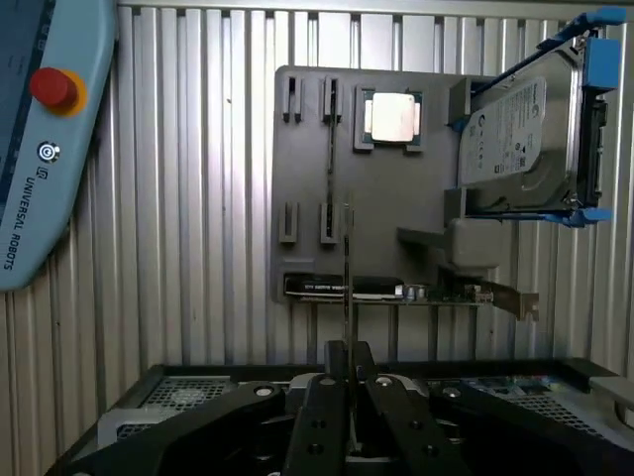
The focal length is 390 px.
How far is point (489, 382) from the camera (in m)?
0.359
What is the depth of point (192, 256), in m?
0.366
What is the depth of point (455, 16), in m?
0.367
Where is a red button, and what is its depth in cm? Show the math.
Pixel: (52, 86)
Endpoints: (53, 68), (53, 107)
Span in pixels = 107 - 68 = 39 px
Physical span ≈ 2.9 cm
Distance = focal length · physical span / span in pixels = 390 · 2.9 / 39 = 29.0 cm
